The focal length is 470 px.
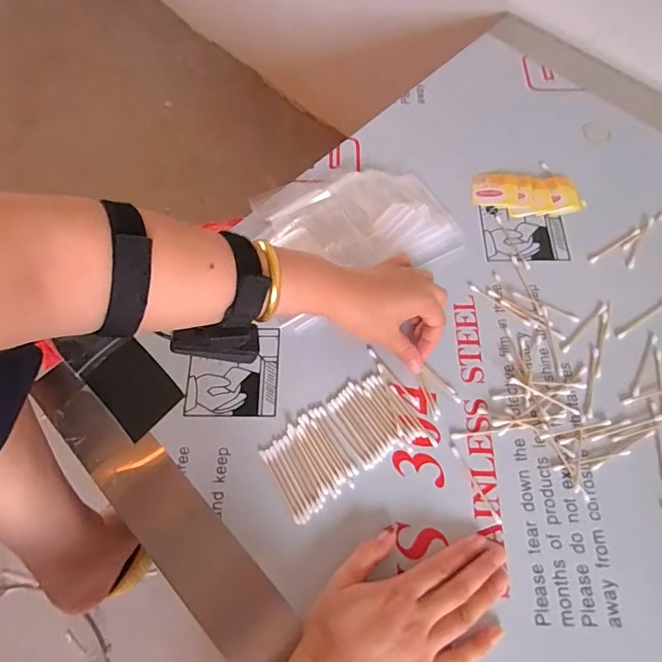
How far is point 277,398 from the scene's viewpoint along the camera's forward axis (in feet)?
1.497

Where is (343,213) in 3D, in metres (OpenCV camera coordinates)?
(0.013, -0.130, 0.518)

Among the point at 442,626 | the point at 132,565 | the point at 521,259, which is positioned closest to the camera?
the point at 442,626

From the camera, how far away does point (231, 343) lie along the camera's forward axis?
0.372 m

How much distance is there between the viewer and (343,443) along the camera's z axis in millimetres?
435

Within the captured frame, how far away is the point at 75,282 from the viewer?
26.5 centimetres

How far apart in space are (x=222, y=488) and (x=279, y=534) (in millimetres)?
67

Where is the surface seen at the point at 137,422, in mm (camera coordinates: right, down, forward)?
(-187, 89, 454)

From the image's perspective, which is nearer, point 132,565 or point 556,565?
point 556,565

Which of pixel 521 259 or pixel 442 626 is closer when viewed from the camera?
pixel 442 626

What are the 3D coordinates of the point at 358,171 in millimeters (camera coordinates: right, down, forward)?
(33, -191, 560)

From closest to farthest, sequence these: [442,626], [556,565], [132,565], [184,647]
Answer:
[442,626], [556,565], [132,565], [184,647]

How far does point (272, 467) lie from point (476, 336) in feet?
0.787

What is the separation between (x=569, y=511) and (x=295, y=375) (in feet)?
0.900

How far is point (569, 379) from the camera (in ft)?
1.487

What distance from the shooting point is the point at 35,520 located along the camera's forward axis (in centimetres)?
45.8

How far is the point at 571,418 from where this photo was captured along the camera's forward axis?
0.439m

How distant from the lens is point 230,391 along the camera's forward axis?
0.461 meters

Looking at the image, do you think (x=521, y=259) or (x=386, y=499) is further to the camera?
(x=521, y=259)

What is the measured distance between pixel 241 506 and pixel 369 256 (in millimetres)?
278

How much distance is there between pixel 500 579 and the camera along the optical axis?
38.2 cm

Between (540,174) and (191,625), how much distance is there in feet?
2.864

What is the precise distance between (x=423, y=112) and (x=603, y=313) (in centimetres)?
33.2
